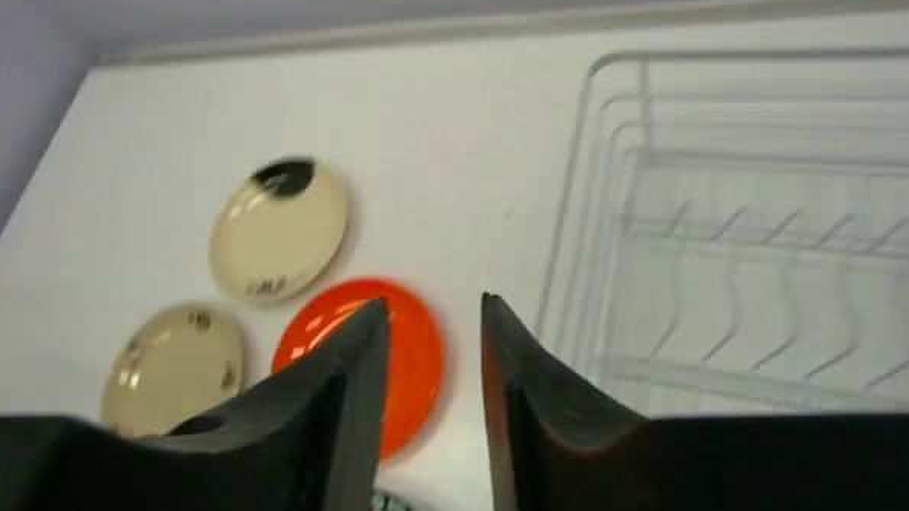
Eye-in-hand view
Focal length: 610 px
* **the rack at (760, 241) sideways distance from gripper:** 228 mm to the right
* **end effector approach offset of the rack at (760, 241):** 194 mm
